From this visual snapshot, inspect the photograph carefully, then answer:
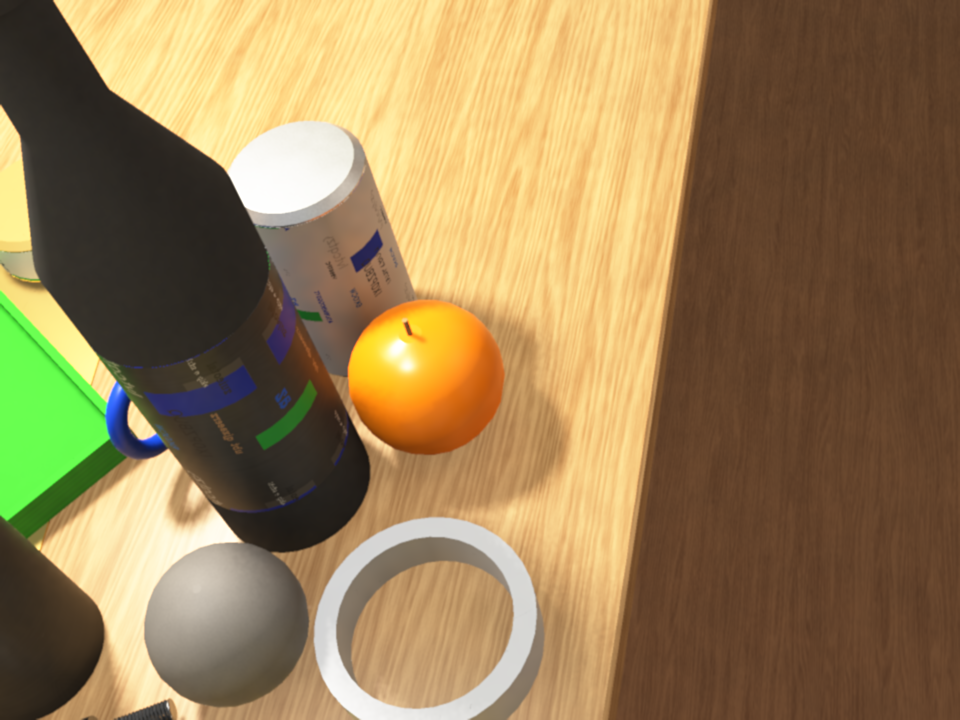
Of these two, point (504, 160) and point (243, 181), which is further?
point (504, 160)

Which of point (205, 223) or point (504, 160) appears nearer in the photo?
point (205, 223)

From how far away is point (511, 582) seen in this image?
468 millimetres

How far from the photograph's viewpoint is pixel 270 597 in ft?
1.472

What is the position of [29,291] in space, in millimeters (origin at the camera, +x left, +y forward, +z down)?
(266, 659, -40)

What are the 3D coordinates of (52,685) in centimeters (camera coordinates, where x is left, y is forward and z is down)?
(18.5, 48.4, 14.1)

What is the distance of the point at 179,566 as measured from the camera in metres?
0.456

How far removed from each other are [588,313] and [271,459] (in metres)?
0.192

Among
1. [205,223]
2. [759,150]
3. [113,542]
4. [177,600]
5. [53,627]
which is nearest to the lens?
[205,223]

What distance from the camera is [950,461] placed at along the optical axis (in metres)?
1.323

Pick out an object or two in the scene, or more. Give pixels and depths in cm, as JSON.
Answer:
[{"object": "ball", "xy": [226, 624], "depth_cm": 43.7}]

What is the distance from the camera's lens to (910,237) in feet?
5.018

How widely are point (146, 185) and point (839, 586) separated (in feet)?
3.536

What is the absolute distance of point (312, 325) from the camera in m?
0.542

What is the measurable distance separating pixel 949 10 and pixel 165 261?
5.677 ft

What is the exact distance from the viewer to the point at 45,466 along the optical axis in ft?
1.886

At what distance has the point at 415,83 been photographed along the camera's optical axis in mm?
710

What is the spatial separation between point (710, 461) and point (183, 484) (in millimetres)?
933
